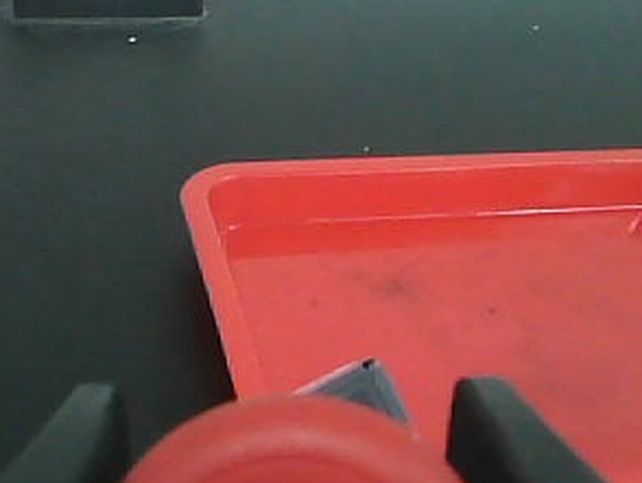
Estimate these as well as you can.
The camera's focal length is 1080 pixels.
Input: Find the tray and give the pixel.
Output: (536, 320)
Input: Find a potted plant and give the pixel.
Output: Not in view.
